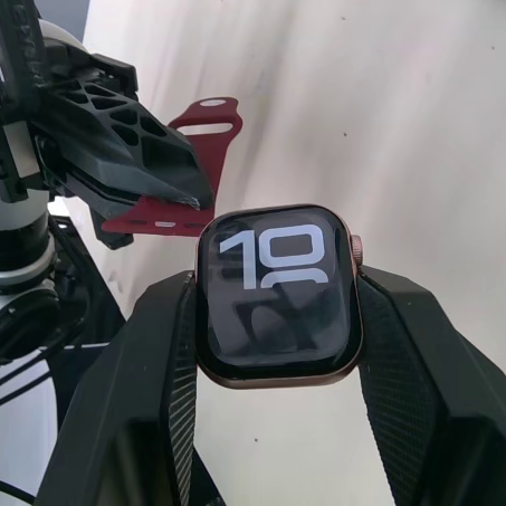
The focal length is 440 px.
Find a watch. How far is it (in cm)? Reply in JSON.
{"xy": [279, 294], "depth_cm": 8.8}
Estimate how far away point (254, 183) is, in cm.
24.5
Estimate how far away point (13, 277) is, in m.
0.287
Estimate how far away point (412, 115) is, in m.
0.163
